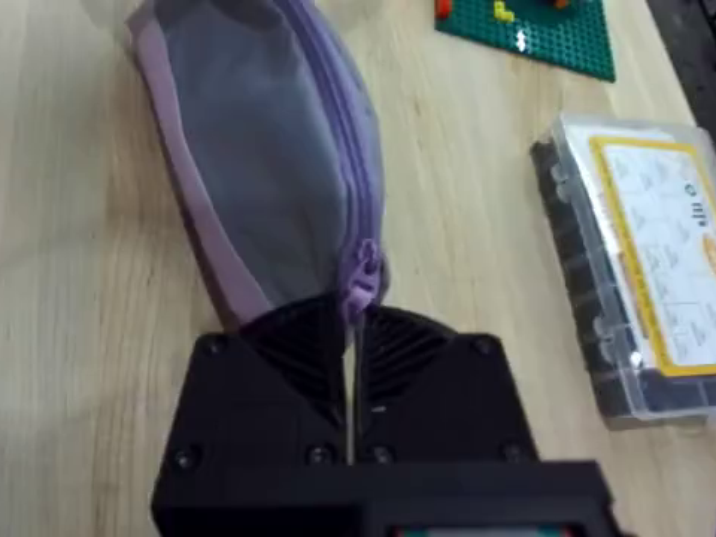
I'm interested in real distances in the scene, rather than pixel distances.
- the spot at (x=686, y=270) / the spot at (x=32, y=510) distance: 37 centimetres.
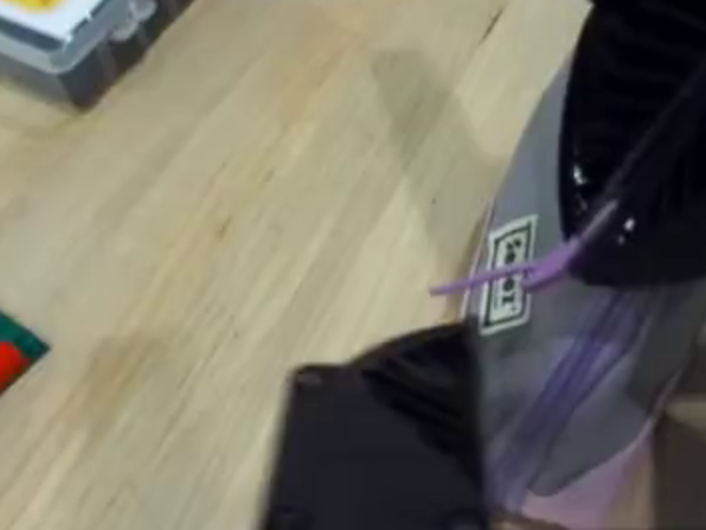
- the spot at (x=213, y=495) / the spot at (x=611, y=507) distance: 14 centimetres.
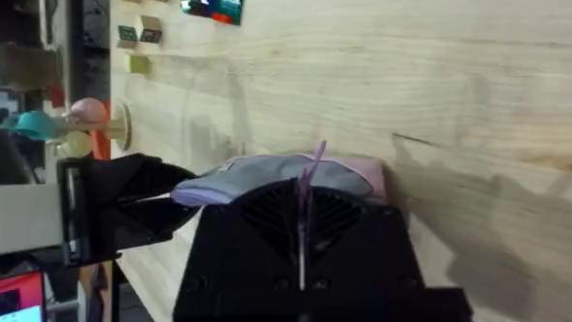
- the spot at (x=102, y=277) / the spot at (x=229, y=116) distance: 144 centimetres.
